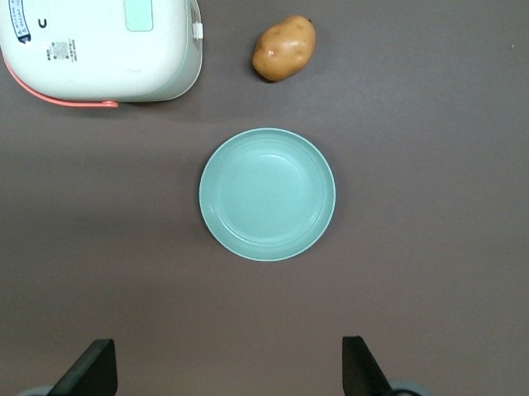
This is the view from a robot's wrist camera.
Which way, right or left, should you tell someone standing in front of the camera and facing it to turn so the small pale green button at pixel (138, 3) is straight ahead?
A) right
B) left
Answer: A
To decrease the gap between the potato and the small pale green button at pixel (138, 3) by moving only the potato, do I sweep it right or left in the image?
A) right
B) left
Answer: B
